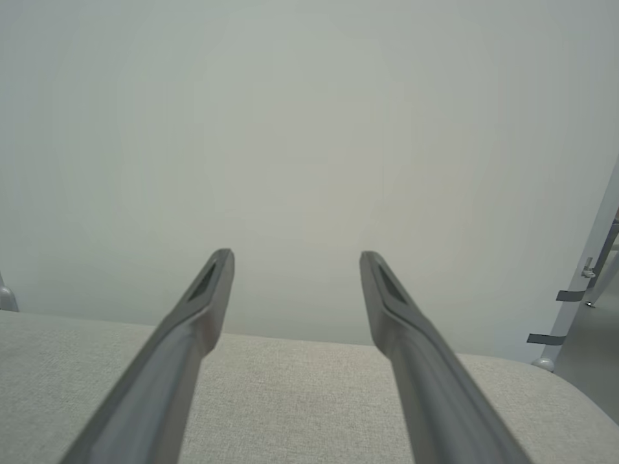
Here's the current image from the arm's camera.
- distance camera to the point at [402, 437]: 11.7 in
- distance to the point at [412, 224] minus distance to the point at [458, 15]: 4.1 in
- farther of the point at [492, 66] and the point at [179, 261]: the point at [179, 261]
